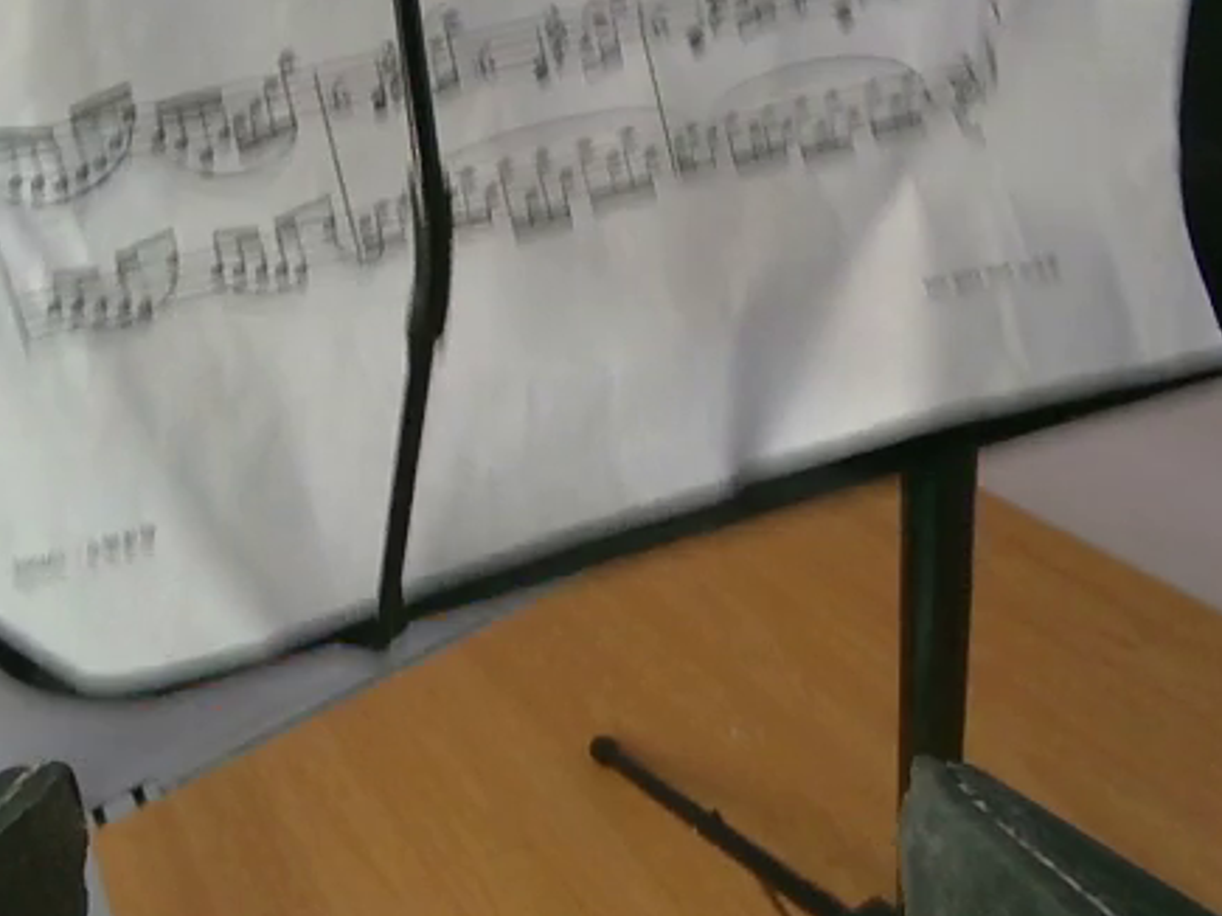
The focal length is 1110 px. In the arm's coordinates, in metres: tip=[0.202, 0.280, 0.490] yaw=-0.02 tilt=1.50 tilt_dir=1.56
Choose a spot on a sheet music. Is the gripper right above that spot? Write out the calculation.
Sheet music: at (802, 49)
Going straight down, the gripper lands: below the picture
Gap right in the picture ≈ 0.053 m
Gap up in the picture ≈ 0.101 m
Picture right, in the arm's axes = (cos(yaw), sin(yaw)) = (cos(-0.02), sin(-0.02)) = (1.000, -0.020)
Picture up, in the arm's axes = (-sin(yaw), cos(yaw)) = (0.020, 1.000)
Move = gap right × picture right + gap up × picture up = 0.053 × (1.000, -0.020) + 0.101 × (0.020, 1.000) = (0.055, 0.100) m
Target = tip + move = (0.202, 0.280) + (0.055, 0.100) = (0.257, 0.380) m
Distance to move = √(0.055² + 0.100²) = 0.114 m
Lined up (within 0.02 m)? 0.114 ≥ 0.02, so no
